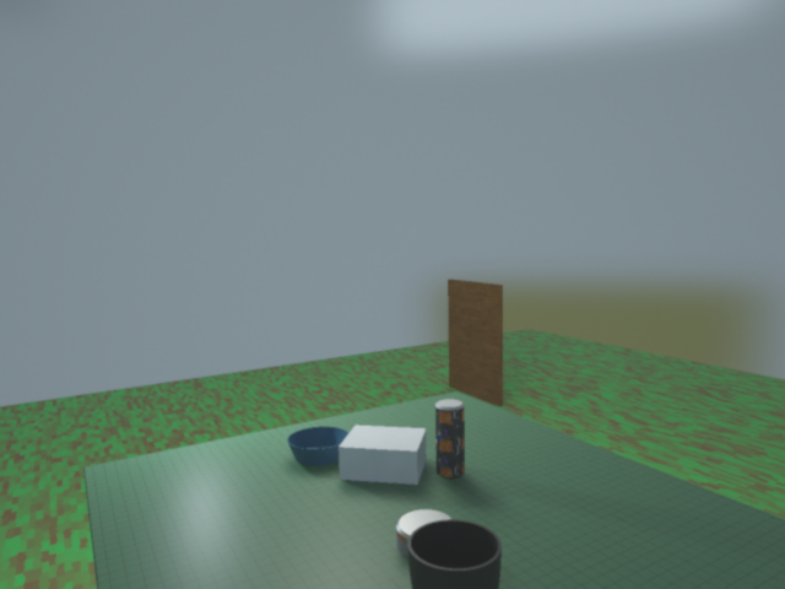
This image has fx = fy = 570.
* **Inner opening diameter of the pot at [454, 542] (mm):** 108mm
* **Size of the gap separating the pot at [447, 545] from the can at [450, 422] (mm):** 257mm
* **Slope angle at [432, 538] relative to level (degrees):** 87°
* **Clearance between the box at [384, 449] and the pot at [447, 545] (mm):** 240mm
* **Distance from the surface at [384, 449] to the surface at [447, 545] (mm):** 272mm
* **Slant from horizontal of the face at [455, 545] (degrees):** 85°
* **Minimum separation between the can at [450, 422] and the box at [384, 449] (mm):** 26mm
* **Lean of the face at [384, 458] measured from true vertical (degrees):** 0°
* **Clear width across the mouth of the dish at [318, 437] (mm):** 122mm
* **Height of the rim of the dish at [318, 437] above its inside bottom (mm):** 37mm
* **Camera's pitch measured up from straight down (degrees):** 83°
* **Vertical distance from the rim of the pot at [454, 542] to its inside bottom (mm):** 60mm
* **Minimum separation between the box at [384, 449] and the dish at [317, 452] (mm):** 10mm
